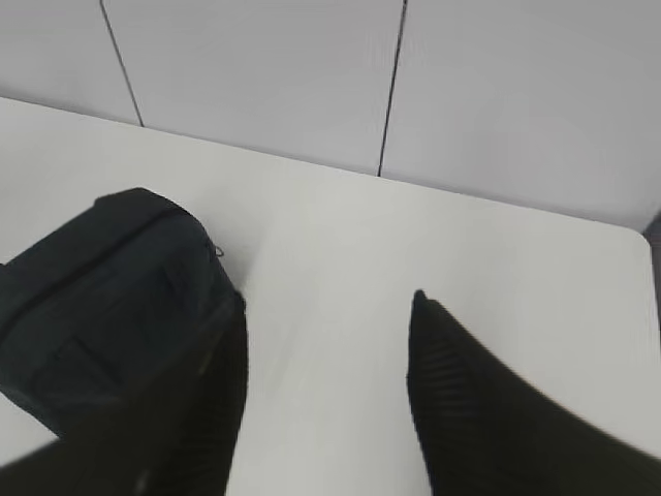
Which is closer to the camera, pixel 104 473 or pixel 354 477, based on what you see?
pixel 104 473

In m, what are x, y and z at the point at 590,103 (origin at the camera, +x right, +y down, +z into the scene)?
(0.306, -0.149, 0.607)

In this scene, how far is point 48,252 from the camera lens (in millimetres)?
462

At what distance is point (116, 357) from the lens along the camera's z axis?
0.46 meters

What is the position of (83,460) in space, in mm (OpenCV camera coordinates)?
(-31, 28, 62)

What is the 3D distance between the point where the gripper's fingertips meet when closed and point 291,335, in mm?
525

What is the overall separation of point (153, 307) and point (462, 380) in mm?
437

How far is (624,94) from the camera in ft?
1.92

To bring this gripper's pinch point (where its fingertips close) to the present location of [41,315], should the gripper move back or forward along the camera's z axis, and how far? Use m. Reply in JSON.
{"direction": "forward", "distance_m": 0.304}

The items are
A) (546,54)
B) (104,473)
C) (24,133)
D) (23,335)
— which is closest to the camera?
(104,473)

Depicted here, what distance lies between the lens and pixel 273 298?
0.66 metres

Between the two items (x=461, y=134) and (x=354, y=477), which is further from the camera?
(x=461, y=134)

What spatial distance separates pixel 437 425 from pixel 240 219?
66.2 centimetres

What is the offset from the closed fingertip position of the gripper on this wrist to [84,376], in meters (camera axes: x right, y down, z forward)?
(-0.214, 0.103, 0.322)

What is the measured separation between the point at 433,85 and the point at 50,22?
21.57 inches

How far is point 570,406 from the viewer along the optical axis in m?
0.58

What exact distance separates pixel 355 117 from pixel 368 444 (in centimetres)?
42.5

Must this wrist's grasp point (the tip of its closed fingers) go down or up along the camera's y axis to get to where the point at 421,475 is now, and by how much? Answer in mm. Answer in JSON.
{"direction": "down", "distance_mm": 235}

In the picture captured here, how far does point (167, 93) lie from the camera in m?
0.78

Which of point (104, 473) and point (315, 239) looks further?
point (315, 239)

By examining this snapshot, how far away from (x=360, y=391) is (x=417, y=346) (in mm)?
507

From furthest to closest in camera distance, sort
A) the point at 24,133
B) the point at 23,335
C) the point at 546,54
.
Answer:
the point at 24,133, the point at 546,54, the point at 23,335

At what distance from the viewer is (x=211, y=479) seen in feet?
0.29

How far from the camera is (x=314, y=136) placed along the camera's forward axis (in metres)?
0.77

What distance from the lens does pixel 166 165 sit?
2.633ft

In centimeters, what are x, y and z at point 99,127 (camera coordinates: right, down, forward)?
(-38.9, -16.9, 85.2)

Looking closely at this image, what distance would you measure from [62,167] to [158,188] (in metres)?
0.16
